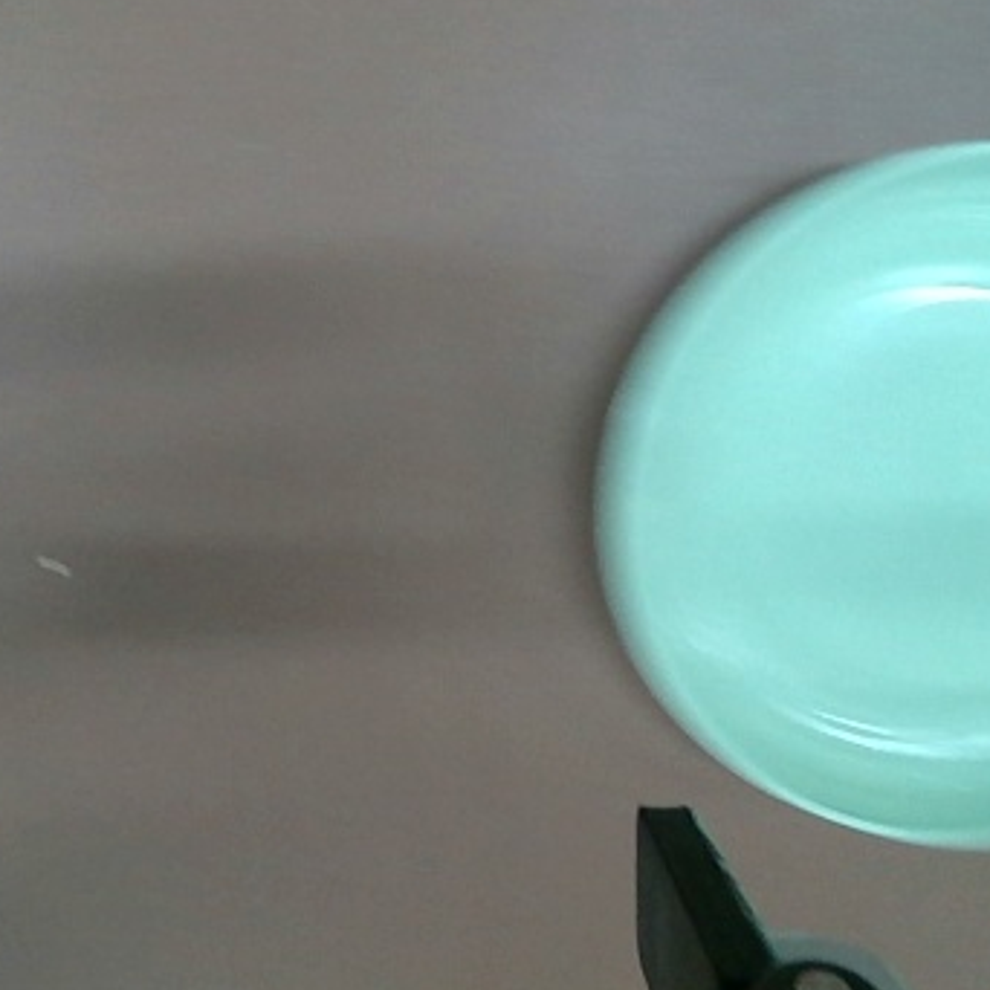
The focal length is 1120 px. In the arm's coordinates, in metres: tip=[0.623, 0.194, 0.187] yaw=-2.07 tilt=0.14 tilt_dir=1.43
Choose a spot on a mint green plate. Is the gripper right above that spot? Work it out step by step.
Mint green plate: pixel (953, 490)
Spot straight below the gripper: (421, 515)
Offset right in the image ≈ 0.154 m
Offset up in the image ≈ 0.011 m
Image right, in the arm's axes = (cos(yaw), sin(yaw)) = (cos(-2.07), sin(-2.07)) = (-0.479, -0.878)
Image up, in the arm's axes = (-sin(yaw), cos(yaw)) = (0.878, -0.479)
Move = offset right · image right + offset up · image up = 0.154 · (-0.479, -0.878) + 0.011 · (0.878, -0.479) = (-0.064, -0.140) m
Goal = tip + move = (0.623, 0.194) + (-0.064, -0.140) = (0.559, 0.054) m
Distance to move = √((-0.064)² + (-0.140)²) = 0.154 m
Lined up (within 0.02 m)? 0.154 ≥ 0.02, so no
